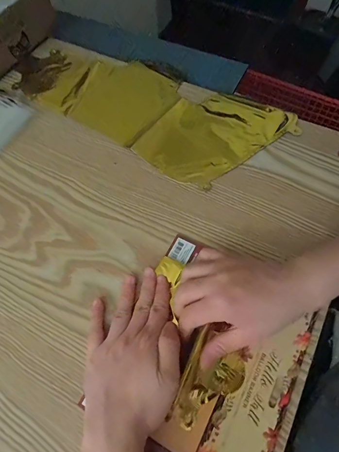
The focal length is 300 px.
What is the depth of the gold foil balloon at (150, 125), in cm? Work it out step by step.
Endpoints: (11, 71), (257, 152)
True size ~ 38.7 cm
Size in the image = sqrt((257 - 11)**2 + (152 - 71)**2) = 259 px
Distance = focal length * true size / size in the image = 300 * 38.7 / 259 = 44.8 cm
